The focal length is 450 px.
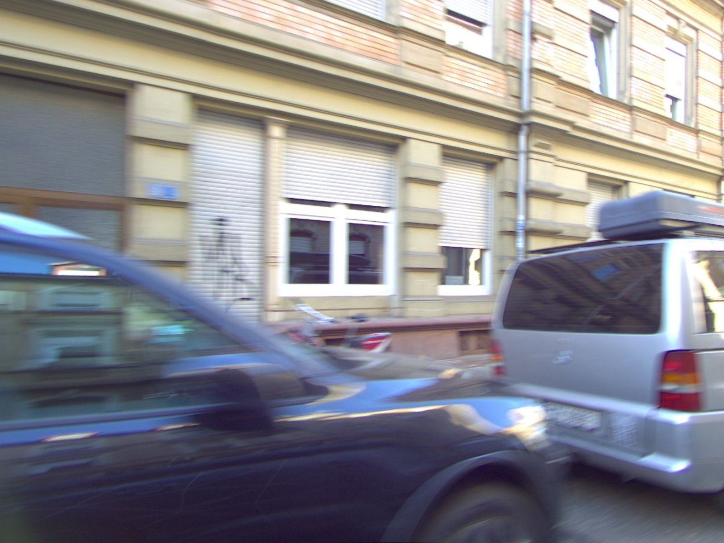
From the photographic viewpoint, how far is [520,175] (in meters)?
7.73

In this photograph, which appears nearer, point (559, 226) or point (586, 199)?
point (559, 226)

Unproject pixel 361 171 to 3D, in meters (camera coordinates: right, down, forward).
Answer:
(0.00, -1.47, 6.85)

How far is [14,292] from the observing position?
1256mm

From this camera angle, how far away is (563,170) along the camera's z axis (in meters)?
8.39

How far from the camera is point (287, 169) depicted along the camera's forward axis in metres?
6.25

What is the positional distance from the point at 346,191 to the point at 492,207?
2863 mm

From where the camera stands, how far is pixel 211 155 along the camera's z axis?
588 centimetres

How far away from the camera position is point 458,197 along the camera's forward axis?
7684mm

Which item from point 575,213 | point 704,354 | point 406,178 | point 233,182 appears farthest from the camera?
point 575,213

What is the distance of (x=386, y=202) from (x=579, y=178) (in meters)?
4.30

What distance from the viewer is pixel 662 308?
2652mm

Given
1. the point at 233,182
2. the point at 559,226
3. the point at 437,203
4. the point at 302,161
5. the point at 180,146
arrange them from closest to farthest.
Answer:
the point at 180,146 < the point at 233,182 < the point at 302,161 < the point at 437,203 < the point at 559,226

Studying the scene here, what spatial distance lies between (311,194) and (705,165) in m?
10.3

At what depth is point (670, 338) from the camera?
8.47 ft

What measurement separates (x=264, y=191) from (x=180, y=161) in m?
1.10

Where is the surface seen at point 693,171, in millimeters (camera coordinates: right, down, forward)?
(8285, -2400, 10636)

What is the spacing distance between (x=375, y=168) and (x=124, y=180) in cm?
341

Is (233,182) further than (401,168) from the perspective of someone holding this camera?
No

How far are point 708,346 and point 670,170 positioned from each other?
31.3 feet

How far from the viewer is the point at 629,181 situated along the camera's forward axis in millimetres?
9487

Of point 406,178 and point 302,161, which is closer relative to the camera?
point 302,161

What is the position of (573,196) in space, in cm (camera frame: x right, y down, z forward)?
(412, -142, 847)
